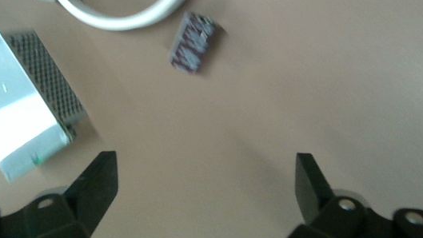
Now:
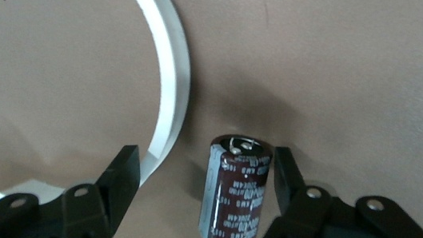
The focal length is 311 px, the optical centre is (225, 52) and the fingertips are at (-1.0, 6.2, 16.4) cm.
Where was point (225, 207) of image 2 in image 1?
[181, 42]
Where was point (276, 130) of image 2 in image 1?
[225, 17]
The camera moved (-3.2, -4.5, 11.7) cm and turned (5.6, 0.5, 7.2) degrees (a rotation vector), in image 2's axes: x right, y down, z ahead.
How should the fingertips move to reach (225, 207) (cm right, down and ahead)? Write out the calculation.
In image 1: (181, 42)
Lens distortion: small
Corrected for the turn = (181, 42) rotated by (-5.6, -0.5, -7.2) degrees = (179, 78)
Parallax in y = 78 - 207 = -129 px
Pixels from centre = 78 - 52 = 26 px
Depth = (focal length · move down - pixels from centre · move ahead) / parallax = (311 · (-4.5) - 26 · 11.7) / (-129) = (-1399.5 - 304.2) / (-129) = -1703.7 / (-129) = 13.2 cm
Right of the camera = (x - centre x) · depth / focal length = (225 - 225) · 13.2 / 311 = 0.0 cm
Down from the camera = (y - centre y) · depth / focal length = (207 - 52) · 13.2 / 311 = 6.6 cm
From the fingertips = (right, down, depth) - fingertips = (0.0, 6.6, 13.2) - (-1.0, 6.2, 16.4) = (1.0, 0.4, -3.2) cm
Between the fingers? maybe
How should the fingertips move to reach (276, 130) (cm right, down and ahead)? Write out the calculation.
In image 1: (225, 17)
Lens distortion: small
Corrected for the turn = (225, 17) rotated by (-5.6, -0.5, -7.2) degrees = (220, 48)
Parallax in y = 48 - 130 = -82 px
Pixels from centre = 48 - 52 = -4 px
Depth = (focal length · move down - pixels from centre · move ahead) / parallax = (311 · (-4.5) - (-4) · 11.7) / (-82) = (-1399.5 - (-46.8)) / (-82) = -1352.7 / (-82) = 16.5 cm
Right of the camera = (x - centre x) · depth / focal length = (276 - 225) · 16.5 / 311 = 2.7 cm
Down from the camera = (y - centre y) · depth / focal length = (130 - 52) · 16.5 / 311 = 4.1 cm
From the fingertips = (right, down, depth) - fingertips = (2.7, 4.1, 16.5) - (-1.0, 6.2, 16.4) = (3.7, -2.1, 0.1) cm
Between the fingers? no
